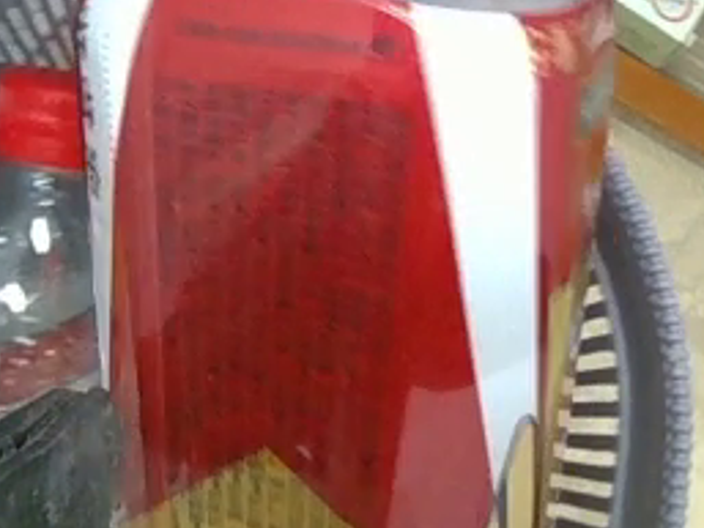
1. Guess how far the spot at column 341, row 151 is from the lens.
approx. 12.5cm
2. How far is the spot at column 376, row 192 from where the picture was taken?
approx. 12.5cm
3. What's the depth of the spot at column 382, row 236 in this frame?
approx. 12.7cm
